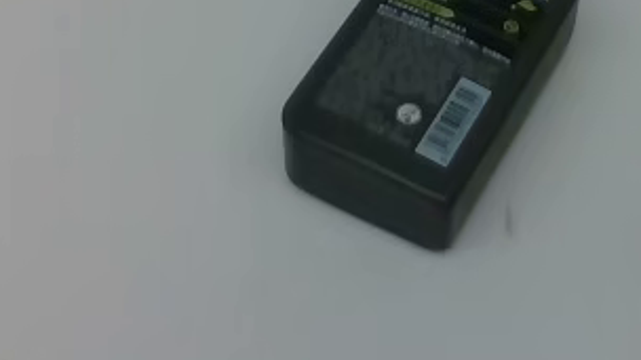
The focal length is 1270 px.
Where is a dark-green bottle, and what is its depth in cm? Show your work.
Pixel: (437, 68)
Edges: (358, 4), (533, 106)
Apparent size = sqrt((533 - 358)^2 + (106 - 4)^2) = 203 px
Actual size ≈ 6.7 cm
Distance from the camera = focal length * actual size / apparent size = 1270 * 6.7 / 203 = 41.9 cm
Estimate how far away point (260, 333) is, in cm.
39.1
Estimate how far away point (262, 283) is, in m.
0.401
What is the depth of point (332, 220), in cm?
41.6
